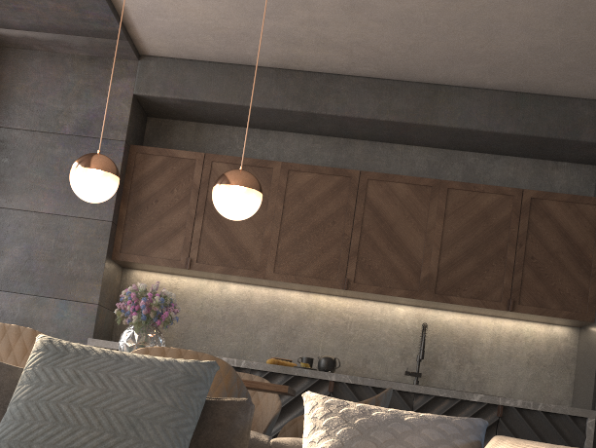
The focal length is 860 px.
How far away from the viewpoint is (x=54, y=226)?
20.0 feet

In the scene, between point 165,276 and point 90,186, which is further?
point 165,276

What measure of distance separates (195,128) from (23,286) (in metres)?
1.81

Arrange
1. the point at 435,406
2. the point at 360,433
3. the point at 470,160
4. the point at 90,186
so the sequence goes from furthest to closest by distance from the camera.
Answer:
the point at 470,160 > the point at 435,406 > the point at 90,186 > the point at 360,433

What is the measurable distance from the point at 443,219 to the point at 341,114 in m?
1.03

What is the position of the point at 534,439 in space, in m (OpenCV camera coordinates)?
(1.53, 1.39, 5.57)

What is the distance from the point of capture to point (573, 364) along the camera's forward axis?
20.4 feet

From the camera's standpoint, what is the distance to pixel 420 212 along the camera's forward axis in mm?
6159

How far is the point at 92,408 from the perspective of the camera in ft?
6.82

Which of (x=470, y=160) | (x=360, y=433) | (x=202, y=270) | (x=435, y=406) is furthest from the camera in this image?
(x=470, y=160)

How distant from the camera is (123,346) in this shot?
3851 millimetres

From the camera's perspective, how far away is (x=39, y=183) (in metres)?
6.17

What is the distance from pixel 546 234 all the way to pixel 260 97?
2.21 metres

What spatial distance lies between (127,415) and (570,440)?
4.22 m

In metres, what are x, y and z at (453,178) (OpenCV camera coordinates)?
(1.15, -0.33, 6.56)

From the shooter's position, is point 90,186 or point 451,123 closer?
point 90,186

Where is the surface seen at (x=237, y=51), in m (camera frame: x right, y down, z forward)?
(-0.42, -1.19, 6.08)

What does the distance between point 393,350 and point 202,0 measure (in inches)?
109

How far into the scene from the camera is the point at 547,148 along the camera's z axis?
6313 millimetres

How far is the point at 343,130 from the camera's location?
6479 millimetres

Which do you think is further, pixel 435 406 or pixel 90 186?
pixel 435 406

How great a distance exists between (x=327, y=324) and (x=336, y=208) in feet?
2.84

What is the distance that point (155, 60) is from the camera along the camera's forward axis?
6.33 m
